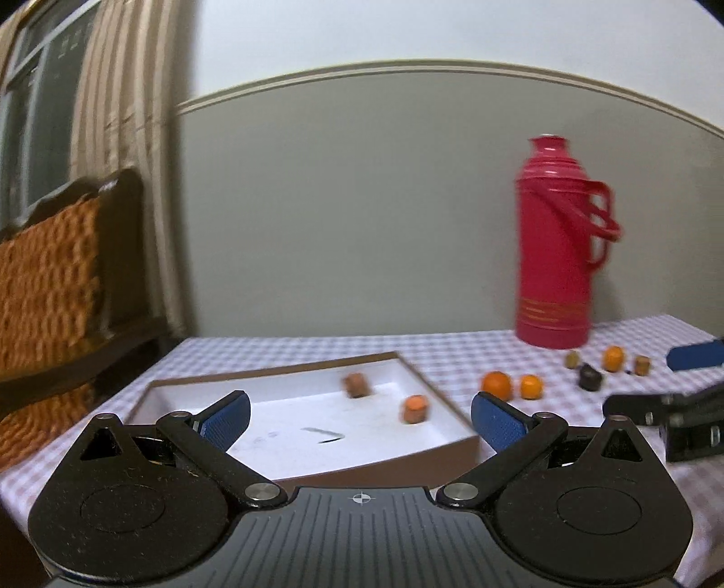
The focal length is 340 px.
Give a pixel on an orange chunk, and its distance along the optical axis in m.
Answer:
[415,407], 0.345 m

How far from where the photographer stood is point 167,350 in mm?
664

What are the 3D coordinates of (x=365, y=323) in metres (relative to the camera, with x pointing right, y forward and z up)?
(0.006, 0.693, -0.023)

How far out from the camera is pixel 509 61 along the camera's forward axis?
54.0 centimetres

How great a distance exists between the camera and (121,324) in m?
0.548

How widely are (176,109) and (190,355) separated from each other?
0.575 m

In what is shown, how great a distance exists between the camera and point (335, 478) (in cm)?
22.2

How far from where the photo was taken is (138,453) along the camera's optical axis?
6.5cm

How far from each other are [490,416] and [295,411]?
308mm

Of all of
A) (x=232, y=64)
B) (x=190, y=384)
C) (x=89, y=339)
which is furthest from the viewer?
(x=232, y=64)

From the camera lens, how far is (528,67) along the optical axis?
522mm

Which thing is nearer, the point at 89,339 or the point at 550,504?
the point at 550,504

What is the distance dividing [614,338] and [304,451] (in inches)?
23.12

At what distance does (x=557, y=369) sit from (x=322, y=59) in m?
0.749

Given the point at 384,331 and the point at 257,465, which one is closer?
the point at 257,465

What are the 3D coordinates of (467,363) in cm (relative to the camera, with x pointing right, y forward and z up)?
(16.1, 50.1, -7.9)

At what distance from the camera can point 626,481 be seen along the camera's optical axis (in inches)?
2.01

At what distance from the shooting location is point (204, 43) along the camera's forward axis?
58.0cm

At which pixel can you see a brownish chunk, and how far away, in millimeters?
(356, 385), 409 millimeters
